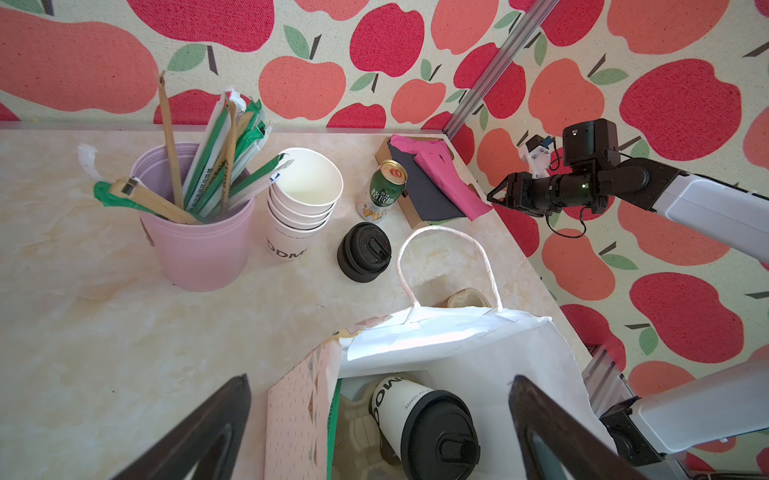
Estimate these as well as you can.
Q1. Say whether the arm needs to shift left or right to align with the pink cup at <201, 252>.
A. right
B. left
A1. B.

Q2. Please estimate how far the pink cup at <201, 252> lies ahead of the gripper tips along its pointing axis.
A. 10.7 cm
B. 6.0 cm
C. 19.3 cm
A2. C.

Q3. Tell me the along-axis distance from the gripper's tips to the green-and-gold can at <385, 189>.
A. 40.0 cm
B. 85.1 cm
A3. A.

